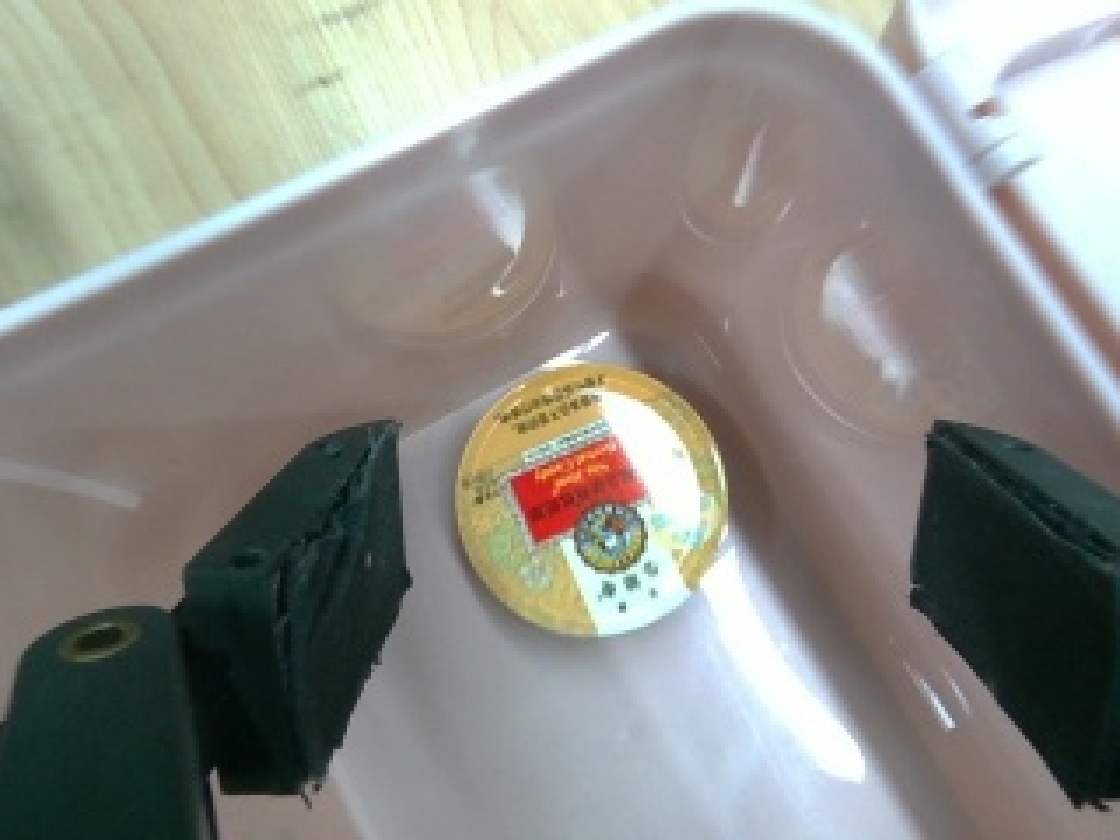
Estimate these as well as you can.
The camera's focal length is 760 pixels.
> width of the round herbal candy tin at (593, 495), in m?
Close to 0.068 m.
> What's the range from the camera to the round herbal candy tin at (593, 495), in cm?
It's roughly 19.3 cm from the lens.
